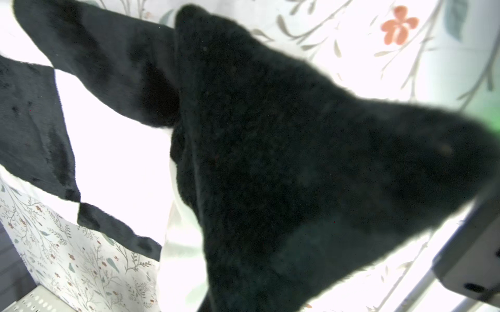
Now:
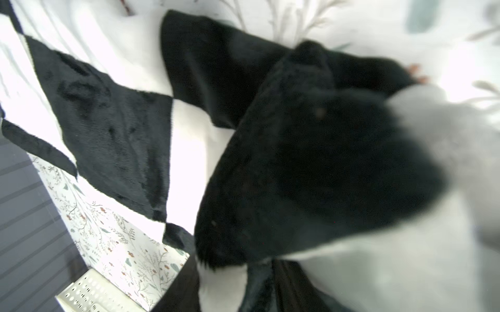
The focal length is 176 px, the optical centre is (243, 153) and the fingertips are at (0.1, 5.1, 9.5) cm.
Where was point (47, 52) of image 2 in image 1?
out of view
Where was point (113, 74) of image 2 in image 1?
[1, 48]
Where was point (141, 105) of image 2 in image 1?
[31, 78]
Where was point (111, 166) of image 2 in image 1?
[16, 143]
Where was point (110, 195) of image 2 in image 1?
[25, 179]
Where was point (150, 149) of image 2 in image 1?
[49, 122]
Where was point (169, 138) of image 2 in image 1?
[61, 109]
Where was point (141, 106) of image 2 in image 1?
[31, 79]
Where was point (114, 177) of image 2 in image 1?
[20, 155]
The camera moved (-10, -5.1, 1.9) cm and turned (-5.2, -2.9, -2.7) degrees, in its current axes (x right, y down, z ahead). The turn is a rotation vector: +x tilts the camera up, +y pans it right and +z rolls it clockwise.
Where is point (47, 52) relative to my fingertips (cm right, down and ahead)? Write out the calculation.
Match in image 1: out of view, so can't triangulate
Depth ≈ 14.3 cm
Right of the camera ≈ -16.1 cm
Down from the camera ≈ -7.7 cm
Offset = (right, down, depth) - fingertips = (-16.1, -7.7, 14.3) - (0.1, 5.1, 9.5) = (-16.2, -12.8, 4.8) cm
Would closing now pinch that exact spot? no
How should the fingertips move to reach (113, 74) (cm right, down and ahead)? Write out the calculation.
Match in image 1: (1, 48)
Lens distortion: small, but non-square pixels can throw off triangulation
Depth ≈ 11.6 cm
Right of the camera ≈ -8.6 cm
Down from the camera ≈ -4.9 cm
Offset = (right, down, depth) - fingertips = (-8.6, -4.9, 11.6) - (0.1, 5.1, 9.5) = (-8.7, -10.0, 2.1) cm
Would closing now pinch that exact spot? no
